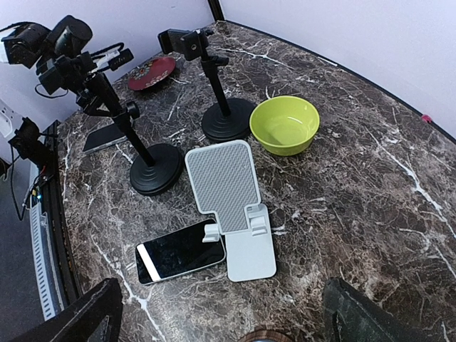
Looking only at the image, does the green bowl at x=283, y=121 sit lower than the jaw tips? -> no
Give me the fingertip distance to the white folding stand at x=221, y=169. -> 15.4 cm
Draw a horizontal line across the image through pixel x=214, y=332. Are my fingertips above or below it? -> above
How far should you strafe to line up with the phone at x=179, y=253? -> left by 6.2 cm
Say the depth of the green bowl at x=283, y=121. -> 42.0 cm
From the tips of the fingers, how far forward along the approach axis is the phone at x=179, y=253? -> 19.8 cm
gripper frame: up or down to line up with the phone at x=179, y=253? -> down
